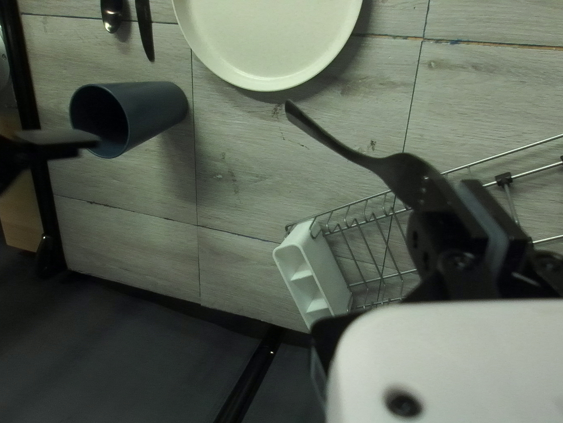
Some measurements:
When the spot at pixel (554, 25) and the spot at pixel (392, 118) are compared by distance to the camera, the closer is the spot at pixel (554, 25).
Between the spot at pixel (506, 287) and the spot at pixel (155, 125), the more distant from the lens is the spot at pixel (155, 125).
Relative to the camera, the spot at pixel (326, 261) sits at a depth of 60 cm.
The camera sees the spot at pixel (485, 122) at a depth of 50 cm.
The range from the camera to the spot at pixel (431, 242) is 13 cm.
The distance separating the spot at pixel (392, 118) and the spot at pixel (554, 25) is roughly 19 cm.
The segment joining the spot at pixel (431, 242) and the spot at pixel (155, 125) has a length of 49 cm.
